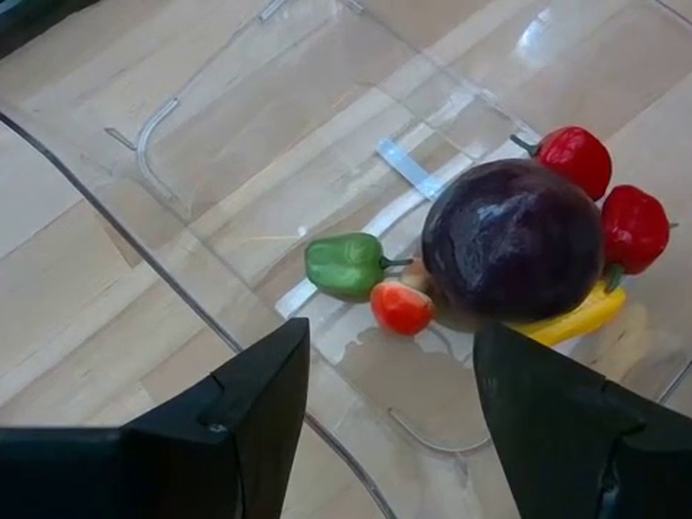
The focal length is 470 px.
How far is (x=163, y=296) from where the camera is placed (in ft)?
0.73

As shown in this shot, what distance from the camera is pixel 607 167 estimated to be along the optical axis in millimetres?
198

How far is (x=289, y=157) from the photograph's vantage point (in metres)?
0.23

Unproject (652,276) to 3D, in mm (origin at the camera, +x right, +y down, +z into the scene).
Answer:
(140, 8, 211)

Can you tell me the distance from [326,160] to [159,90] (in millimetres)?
98

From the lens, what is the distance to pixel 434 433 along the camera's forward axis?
0.20 meters

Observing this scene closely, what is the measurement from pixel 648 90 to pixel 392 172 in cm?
13.4

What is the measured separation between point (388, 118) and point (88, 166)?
0.15m

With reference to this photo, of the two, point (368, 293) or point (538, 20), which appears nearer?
point (368, 293)

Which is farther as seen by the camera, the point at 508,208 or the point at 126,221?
the point at 126,221

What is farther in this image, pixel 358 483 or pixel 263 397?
pixel 358 483

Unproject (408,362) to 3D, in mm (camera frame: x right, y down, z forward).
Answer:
(28, 46, 208)

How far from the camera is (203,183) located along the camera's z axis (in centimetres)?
23.2

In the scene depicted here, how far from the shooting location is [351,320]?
0.21 m

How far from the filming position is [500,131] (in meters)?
0.23

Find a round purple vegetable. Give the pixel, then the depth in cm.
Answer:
(513, 237), 16.4 cm

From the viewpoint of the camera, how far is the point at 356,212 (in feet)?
0.74

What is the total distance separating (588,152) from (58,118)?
0.26m
